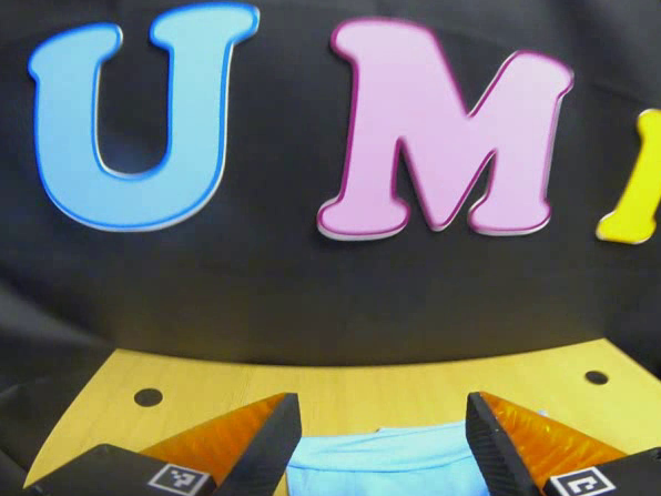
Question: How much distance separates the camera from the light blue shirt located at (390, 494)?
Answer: Approximately 36.1 cm

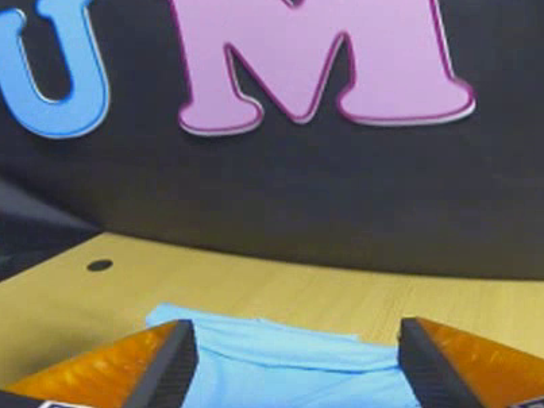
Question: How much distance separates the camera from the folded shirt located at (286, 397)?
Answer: Approximately 46.7 cm

